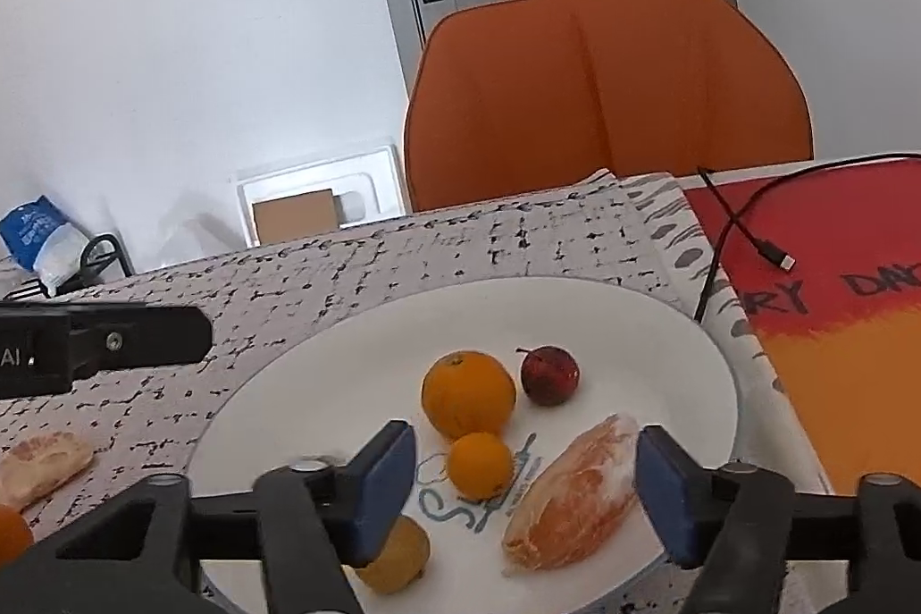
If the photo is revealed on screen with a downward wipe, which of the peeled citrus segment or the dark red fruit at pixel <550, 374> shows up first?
the dark red fruit

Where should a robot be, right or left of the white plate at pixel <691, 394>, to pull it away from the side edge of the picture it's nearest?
left

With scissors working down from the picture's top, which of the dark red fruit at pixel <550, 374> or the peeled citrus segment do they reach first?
the dark red fruit

